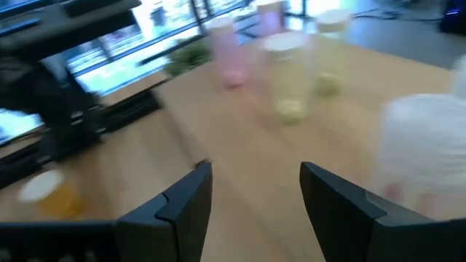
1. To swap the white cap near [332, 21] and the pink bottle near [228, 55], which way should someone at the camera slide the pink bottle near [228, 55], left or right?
right
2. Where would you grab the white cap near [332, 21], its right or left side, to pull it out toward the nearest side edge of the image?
right
